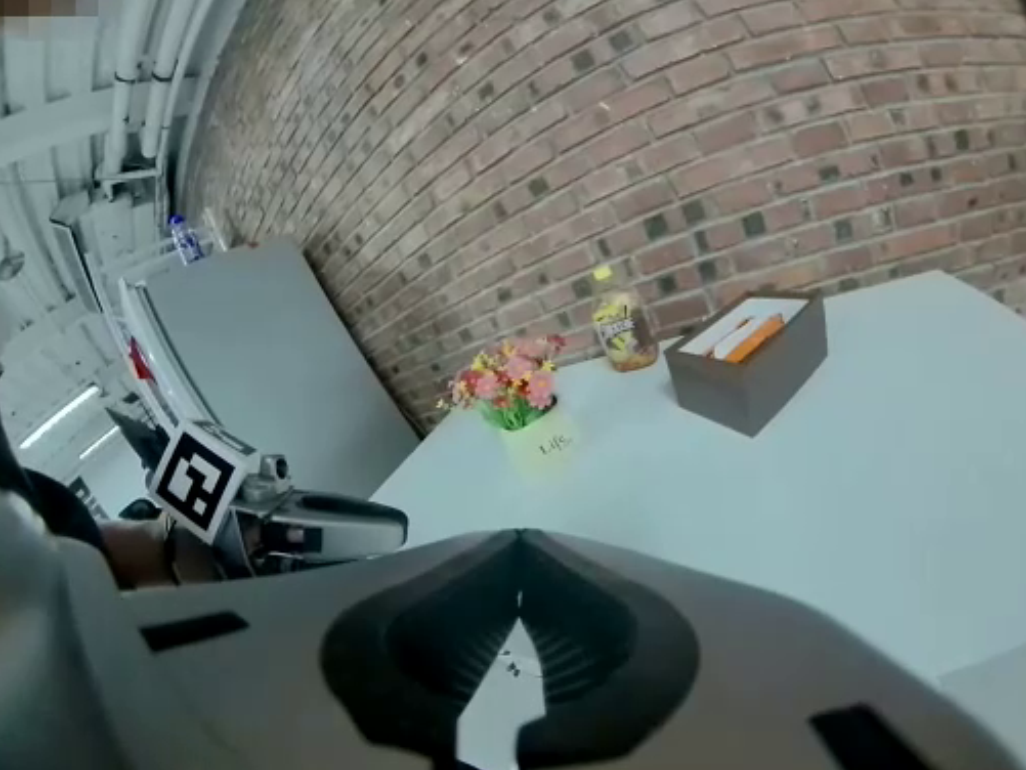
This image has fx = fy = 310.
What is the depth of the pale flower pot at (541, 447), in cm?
46.7
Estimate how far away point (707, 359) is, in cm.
32.3
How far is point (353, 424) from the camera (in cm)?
92.4
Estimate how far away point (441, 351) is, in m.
0.924
